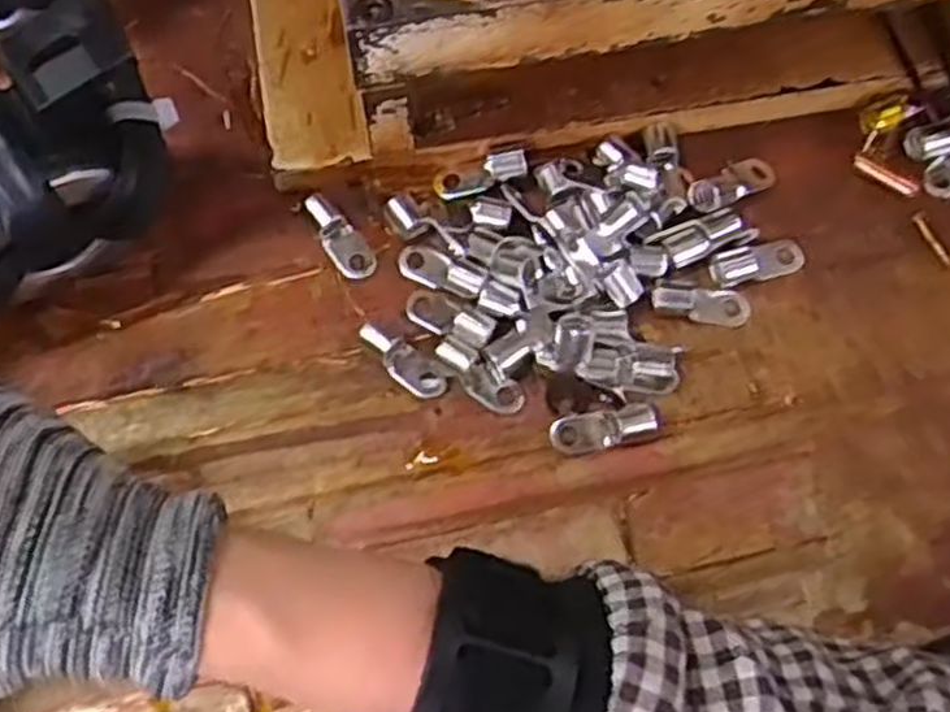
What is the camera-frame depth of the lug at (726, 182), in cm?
32.8
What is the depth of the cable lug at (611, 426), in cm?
30.1
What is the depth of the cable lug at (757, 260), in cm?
31.7
